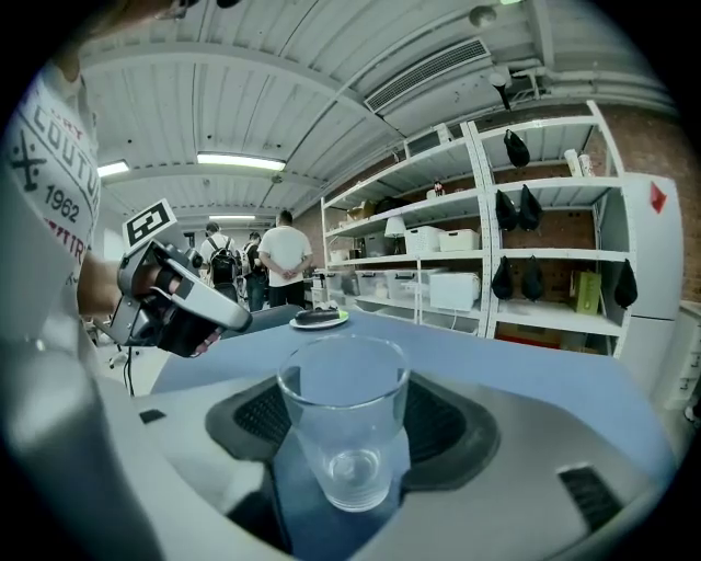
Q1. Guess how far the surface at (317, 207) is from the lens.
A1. About 3.41 metres.

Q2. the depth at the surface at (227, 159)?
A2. The surface at (227, 159) sits about 1.42 metres away.

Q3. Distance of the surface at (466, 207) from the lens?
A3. 1.14 metres, roughly.

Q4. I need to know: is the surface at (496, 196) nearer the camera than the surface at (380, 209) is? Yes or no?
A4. yes

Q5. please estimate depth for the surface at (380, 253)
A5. 1.58 metres from the camera.

